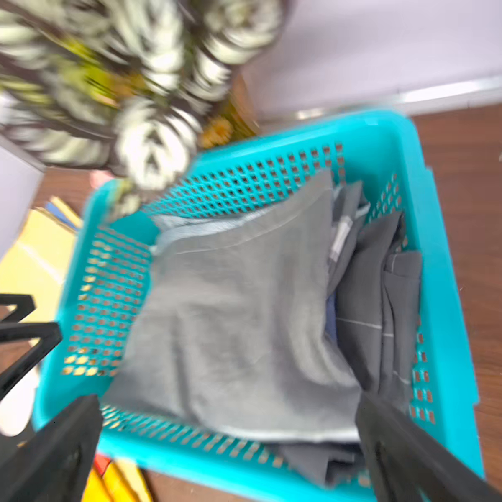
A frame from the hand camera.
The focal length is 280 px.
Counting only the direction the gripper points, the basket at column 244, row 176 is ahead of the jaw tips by 9.1 in.
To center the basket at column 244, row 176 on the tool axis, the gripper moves 1.3 in right and 0.9 in up.
